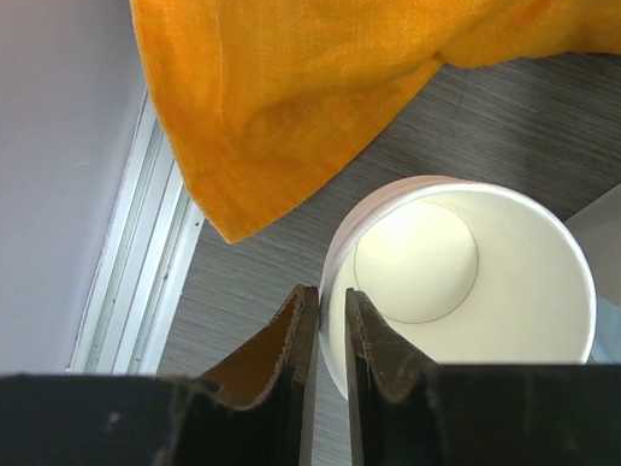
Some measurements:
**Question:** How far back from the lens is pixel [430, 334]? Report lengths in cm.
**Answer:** Depth: 20.7 cm.

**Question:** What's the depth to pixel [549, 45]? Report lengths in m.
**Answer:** Pixel [549, 45] sits about 0.227 m away.

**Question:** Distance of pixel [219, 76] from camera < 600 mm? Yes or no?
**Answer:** yes

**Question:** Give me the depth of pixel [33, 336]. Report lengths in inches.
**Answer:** About 12.1 in.

